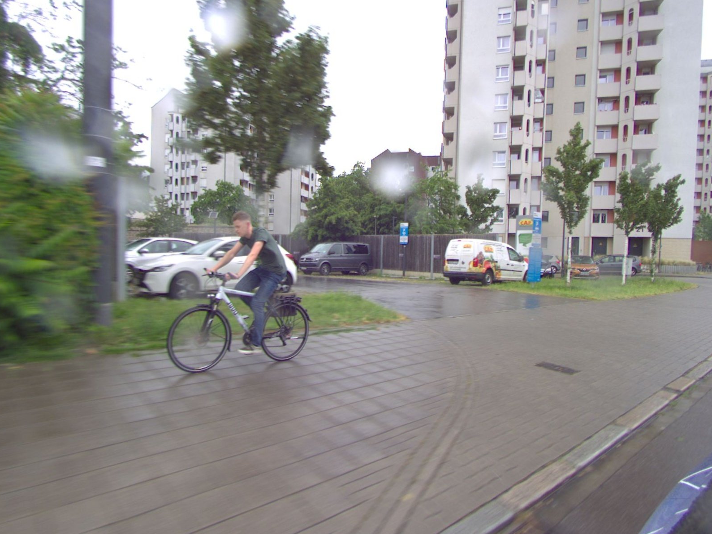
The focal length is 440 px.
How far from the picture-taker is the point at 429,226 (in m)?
40.6

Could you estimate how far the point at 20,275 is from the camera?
472 cm

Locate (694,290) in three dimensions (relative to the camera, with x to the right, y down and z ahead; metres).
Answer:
(14.21, 0.96, 19.31)

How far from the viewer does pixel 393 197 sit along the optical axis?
145ft

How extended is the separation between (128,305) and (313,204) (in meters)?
22.2

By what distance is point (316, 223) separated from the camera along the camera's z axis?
29990 millimetres

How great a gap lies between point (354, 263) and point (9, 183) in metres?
22.4

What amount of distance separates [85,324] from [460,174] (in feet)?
137

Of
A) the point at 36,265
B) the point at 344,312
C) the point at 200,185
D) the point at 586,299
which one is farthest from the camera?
the point at 200,185

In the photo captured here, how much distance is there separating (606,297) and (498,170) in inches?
1200

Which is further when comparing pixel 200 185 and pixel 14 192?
pixel 200 185

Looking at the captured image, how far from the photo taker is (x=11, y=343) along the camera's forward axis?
4645mm

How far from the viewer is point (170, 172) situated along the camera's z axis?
76.4 m

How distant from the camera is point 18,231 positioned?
447cm

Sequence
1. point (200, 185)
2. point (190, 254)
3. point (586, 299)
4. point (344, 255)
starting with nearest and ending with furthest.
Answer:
1. point (190, 254)
2. point (586, 299)
3. point (344, 255)
4. point (200, 185)

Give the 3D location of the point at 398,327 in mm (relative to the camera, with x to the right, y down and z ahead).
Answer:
(740, 1020, 7853)

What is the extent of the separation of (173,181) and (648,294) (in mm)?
75266

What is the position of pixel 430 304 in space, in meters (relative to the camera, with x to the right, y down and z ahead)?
(1.77, 0.87, 10.67)

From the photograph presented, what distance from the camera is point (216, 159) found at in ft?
27.3

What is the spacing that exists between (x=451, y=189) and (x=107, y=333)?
40245 millimetres

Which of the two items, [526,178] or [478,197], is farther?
[526,178]

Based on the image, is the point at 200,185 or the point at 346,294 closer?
the point at 346,294

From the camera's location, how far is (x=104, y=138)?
580 centimetres
